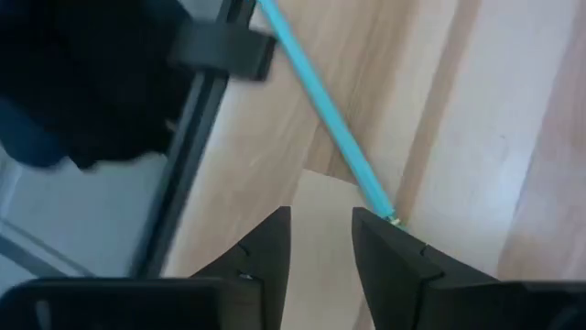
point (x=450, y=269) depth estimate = 6.2 cm
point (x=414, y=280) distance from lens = 6.2 cm
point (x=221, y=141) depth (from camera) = 15.5 cm
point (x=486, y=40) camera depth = 12.7 cm
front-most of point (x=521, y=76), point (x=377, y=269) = Point (x=377, y=269)
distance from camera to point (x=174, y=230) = 15.6 cm
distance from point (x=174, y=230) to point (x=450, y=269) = 13.5 cm
